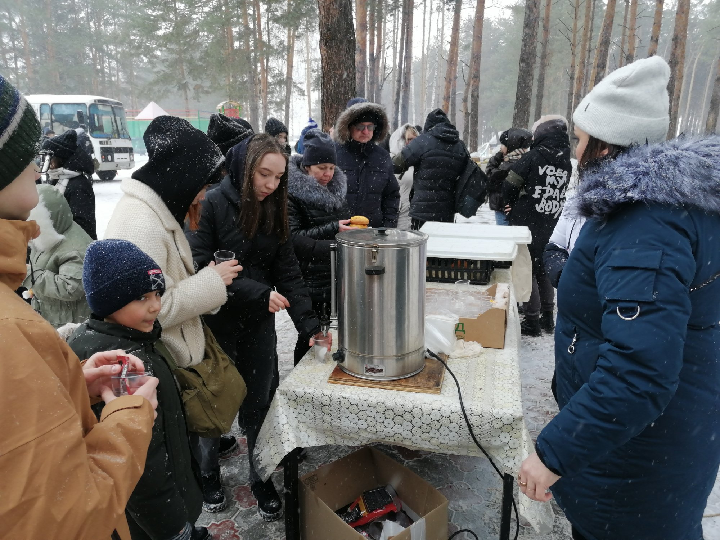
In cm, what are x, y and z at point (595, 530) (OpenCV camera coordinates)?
(72, 79, 146)

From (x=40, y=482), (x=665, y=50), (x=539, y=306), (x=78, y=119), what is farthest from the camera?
(x=665, y=50)

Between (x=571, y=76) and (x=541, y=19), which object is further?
(x=541, y=19)

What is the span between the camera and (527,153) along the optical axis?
4.70 m

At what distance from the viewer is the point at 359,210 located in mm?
4141

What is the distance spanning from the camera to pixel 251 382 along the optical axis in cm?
259

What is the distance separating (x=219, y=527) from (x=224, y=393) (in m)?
0.90

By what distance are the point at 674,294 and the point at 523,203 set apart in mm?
3902

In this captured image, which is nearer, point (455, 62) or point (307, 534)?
point (307, 534)

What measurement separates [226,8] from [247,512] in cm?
2415

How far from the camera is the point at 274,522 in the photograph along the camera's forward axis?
8.14ft

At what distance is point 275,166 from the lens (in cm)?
227

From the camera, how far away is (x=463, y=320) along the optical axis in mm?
2197

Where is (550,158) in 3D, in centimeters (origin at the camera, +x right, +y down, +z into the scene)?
(184, -107, 461)

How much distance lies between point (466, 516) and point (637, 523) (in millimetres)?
1273

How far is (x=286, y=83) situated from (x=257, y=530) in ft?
87.6

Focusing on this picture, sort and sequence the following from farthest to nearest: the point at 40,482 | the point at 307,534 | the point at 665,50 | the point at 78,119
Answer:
the point at 665,50 → the point at 78,119 → the point at 307,534 → the point at 40,482

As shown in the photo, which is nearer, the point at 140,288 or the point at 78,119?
the point at 140,288

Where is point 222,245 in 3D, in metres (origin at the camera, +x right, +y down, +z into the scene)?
(-0.68, -0.12, 2.37)

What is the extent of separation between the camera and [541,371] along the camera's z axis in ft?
13.7

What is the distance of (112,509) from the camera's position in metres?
0.86

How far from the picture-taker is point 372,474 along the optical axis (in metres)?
2.39

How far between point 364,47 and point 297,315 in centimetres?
1381
